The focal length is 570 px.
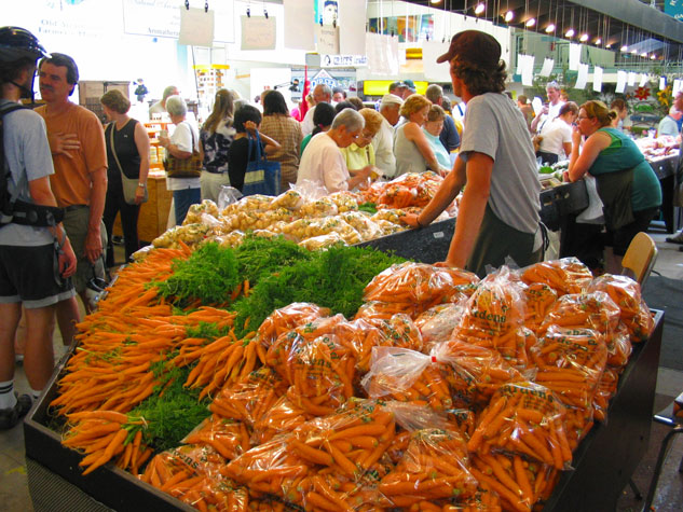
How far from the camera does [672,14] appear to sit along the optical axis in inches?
558

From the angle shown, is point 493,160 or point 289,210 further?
point 289,210

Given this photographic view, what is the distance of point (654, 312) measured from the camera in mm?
2549

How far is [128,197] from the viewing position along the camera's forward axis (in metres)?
5.74

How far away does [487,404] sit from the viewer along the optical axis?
1548 millimetres

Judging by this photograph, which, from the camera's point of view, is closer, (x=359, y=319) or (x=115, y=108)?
(x=359, y=319)

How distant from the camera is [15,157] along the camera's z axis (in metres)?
2.87

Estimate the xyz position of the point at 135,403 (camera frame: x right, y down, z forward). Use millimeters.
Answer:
(-718, 515, 1977)

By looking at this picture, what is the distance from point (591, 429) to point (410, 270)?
81 centimetres

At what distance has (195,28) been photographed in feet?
17.7

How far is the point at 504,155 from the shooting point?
8.59 ft

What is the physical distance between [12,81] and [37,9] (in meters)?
9.81

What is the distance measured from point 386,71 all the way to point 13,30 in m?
5.00

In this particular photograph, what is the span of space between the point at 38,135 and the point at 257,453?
2.26 meters

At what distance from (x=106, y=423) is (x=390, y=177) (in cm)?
493

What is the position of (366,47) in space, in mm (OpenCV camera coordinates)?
(298, -2505, 6820)

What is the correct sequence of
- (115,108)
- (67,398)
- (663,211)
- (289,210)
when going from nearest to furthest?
(67,398), (289,210), (115,108), (663,211)

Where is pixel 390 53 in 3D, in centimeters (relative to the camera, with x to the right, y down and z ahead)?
(61, -257, 717)

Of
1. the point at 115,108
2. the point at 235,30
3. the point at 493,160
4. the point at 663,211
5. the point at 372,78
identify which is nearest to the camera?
the point at 493,160

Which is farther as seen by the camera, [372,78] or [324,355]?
[372,78]

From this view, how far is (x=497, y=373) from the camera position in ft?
4.98

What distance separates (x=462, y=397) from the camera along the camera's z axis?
1.55 m

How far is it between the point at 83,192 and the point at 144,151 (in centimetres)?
189
